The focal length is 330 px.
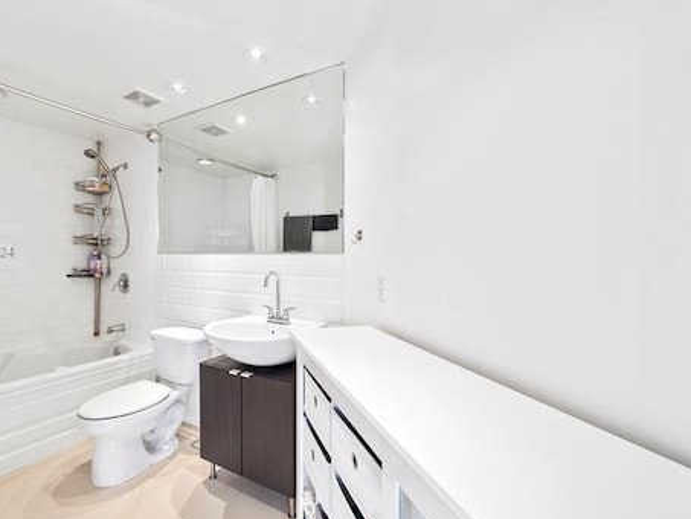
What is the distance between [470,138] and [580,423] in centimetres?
72

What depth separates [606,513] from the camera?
1.48 feet

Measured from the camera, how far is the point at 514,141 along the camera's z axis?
867 mm

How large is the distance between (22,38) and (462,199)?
2.14m

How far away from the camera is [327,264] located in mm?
1872

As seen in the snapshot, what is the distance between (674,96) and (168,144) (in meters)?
2.78

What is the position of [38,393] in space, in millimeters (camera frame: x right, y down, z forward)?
(-1864, 805, 1768)

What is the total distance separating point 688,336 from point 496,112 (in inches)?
24.2

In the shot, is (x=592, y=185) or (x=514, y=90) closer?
(x=592, y=185)

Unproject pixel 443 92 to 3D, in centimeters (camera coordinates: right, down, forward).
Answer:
(30, -54, 109)

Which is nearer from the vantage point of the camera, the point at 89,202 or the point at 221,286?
the point at 221,286

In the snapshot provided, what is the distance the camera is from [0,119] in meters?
2.10

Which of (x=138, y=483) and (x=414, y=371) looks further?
(x=138, y=483)

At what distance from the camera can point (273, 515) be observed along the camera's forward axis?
1.60 m

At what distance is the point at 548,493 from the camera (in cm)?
48

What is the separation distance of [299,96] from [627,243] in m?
1.78

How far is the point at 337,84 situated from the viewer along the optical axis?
1.83 m

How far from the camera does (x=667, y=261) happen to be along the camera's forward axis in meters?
0.60

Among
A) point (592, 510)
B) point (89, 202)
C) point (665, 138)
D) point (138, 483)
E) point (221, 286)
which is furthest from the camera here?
point (89, 202)

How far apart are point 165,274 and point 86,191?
3.71 ft

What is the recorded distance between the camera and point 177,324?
240cm

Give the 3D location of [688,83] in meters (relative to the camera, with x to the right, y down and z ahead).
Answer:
(0.51, -0.27, 0.57)

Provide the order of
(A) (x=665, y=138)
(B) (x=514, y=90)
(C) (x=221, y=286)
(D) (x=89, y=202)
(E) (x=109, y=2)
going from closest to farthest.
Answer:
1. (A) (x=665, y=138)
2. (B) (x=514, y=90)
3. (E) (x=109, y=2)
4. (C) (x=221, y=286)
5. (D) (x=89, y=202)
